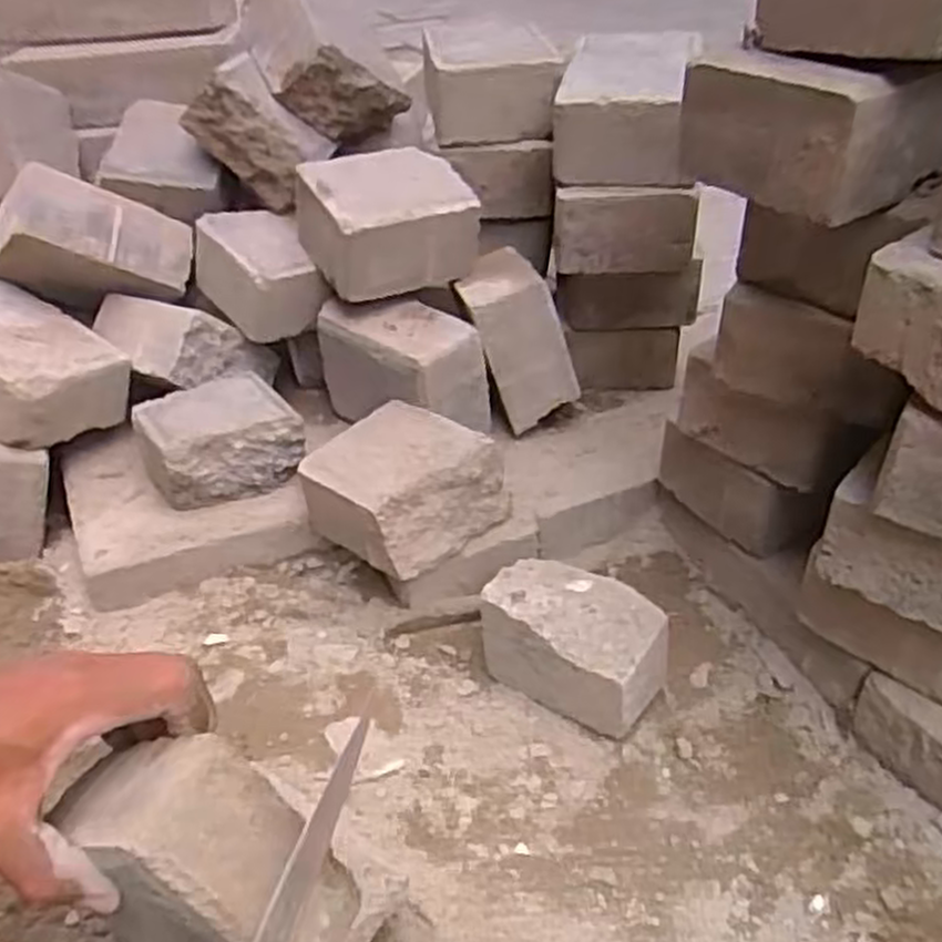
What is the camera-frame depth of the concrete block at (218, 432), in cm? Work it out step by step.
Opposite edges: (145, 467), (300, 416)
True span across the view: about 13.0 cm
Span in pixels = sqrt((300 - 145)^2 + (467 - 416)^2) = 163 px
Focal length: about 890 px
Depth = focal length * true span / span in pixels = 890 * 13.0 / 163 = 71.0 cm
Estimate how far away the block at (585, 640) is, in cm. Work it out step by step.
Opposite edges: (482, 591), (664, 687)
True span across the view: about 13.6 cm
Span in pixels = sqrt((664 - 482)^2 + (687 - 591)^2) = 206 px
Depth = focal length * true span / span in pixels = 890 * 13.6 / 206 = 58.8 cm
